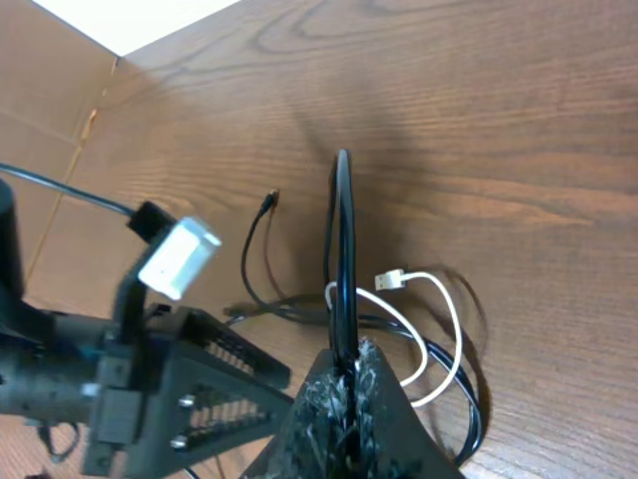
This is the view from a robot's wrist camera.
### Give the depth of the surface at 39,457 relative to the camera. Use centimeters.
Roughly 61.8 centimeters.

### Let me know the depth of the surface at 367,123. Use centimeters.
Estimated at 41.3 centimeters.

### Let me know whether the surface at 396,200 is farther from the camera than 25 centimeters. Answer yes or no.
Yes.

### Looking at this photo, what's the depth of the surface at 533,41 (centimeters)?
The surface at 533,41 sits about 32.5 centimeters away.

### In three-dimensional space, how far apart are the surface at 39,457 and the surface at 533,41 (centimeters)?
It's about 77.8 centimeters.

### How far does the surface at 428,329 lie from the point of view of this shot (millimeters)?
307 millimeters, roughly.

